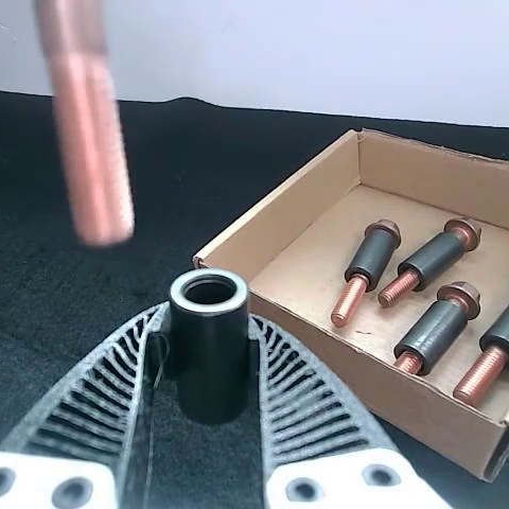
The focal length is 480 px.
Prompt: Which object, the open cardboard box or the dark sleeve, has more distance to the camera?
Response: the open cardboard box

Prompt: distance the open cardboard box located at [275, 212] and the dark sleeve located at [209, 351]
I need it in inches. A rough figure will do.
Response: roughly 7 inches

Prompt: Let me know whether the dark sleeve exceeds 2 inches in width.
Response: no

